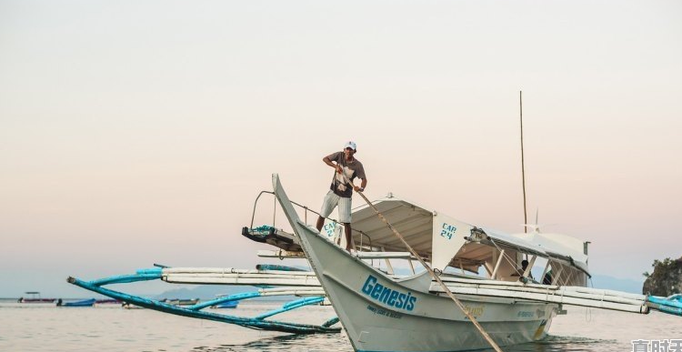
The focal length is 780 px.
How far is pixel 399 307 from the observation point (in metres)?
16.9

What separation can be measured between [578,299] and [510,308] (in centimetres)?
489

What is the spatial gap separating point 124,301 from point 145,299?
37.3 inches

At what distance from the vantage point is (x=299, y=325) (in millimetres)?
29223

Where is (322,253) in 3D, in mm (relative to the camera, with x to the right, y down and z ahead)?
(-371, 1540, 15501)

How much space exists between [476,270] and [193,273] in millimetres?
11416

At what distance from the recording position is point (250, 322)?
86.9 ft

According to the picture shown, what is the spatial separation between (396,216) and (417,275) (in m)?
4.03

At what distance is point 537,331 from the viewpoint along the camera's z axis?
2508 cm

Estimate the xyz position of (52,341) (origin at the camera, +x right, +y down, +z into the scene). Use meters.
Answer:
(-10.23, 5.87, 27.69)

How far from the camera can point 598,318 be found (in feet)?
215

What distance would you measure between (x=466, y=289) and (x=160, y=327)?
25957mm

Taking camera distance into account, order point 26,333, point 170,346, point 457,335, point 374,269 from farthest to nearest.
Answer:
point 26,333
point 170,346
point 457,335
point 374,269

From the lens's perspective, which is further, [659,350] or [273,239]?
[659,350]

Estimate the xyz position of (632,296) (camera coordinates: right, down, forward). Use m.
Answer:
(6.08, 2.50, 16.17)

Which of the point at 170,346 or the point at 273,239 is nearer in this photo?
the point at 273,239

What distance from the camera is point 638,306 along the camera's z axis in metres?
15.7

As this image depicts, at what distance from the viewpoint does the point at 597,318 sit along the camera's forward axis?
65371 mm

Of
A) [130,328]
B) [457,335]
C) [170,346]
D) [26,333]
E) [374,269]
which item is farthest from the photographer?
[130,328]

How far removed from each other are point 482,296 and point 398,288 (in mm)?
3288

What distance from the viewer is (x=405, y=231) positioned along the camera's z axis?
72.2 feet

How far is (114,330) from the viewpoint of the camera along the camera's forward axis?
36.4 m

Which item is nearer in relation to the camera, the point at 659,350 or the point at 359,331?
the point at 359,331
